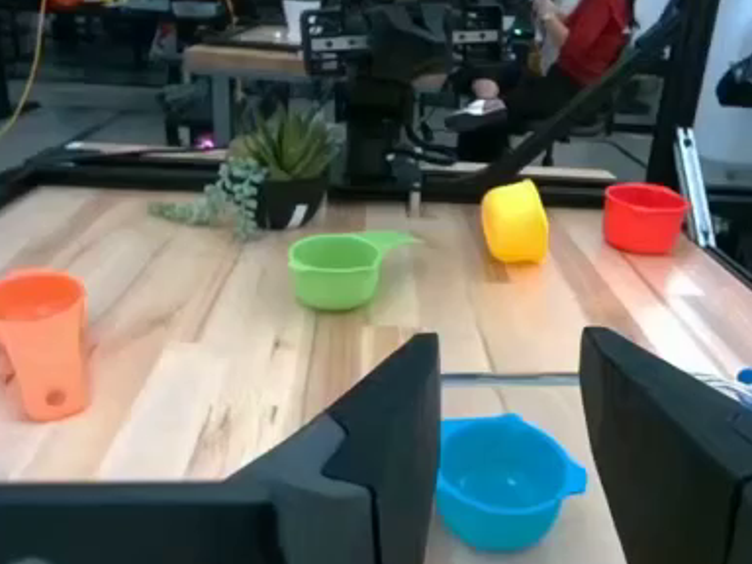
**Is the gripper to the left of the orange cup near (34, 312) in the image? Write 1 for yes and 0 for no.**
0

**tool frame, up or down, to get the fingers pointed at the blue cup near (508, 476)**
Go down.

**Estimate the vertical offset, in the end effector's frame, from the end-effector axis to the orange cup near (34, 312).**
Move 0.128 m down.

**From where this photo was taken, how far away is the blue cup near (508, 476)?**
It's 0.322 m away.

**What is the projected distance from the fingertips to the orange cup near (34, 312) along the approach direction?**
The orange cup near (34, 312): 0.282 m.

